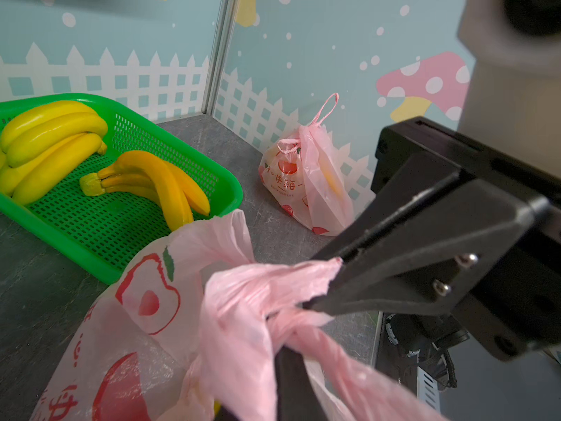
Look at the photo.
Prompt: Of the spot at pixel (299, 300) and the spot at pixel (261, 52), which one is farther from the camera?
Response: spot at pixel (261, 52)

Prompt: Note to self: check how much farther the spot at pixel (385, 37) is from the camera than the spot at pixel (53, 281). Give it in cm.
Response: 24.2

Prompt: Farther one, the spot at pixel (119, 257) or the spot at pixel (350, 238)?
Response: spot at pixel (119, 257)

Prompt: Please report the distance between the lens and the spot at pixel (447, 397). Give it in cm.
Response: 42.7

